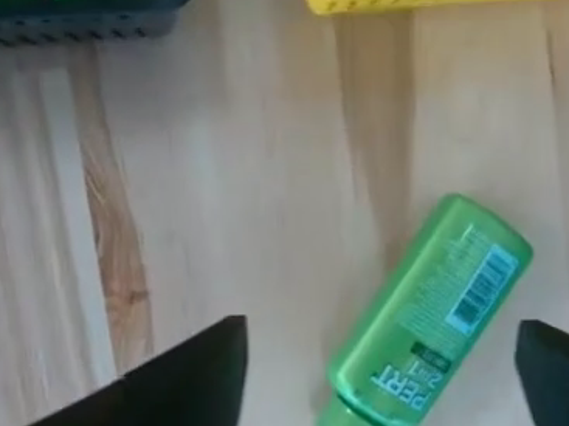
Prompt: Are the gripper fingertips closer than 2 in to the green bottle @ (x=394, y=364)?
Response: No.

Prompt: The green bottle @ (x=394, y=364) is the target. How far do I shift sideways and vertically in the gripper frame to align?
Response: Right by 0.4 in; down by 1.5 in.

